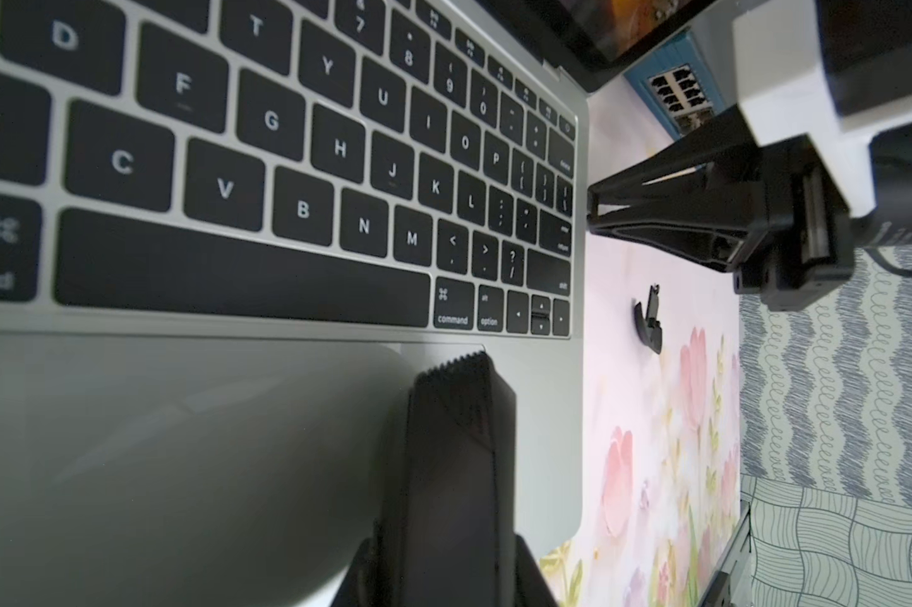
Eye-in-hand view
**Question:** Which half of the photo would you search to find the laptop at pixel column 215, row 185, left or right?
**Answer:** Left

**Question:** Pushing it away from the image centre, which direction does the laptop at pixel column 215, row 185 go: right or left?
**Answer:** Left

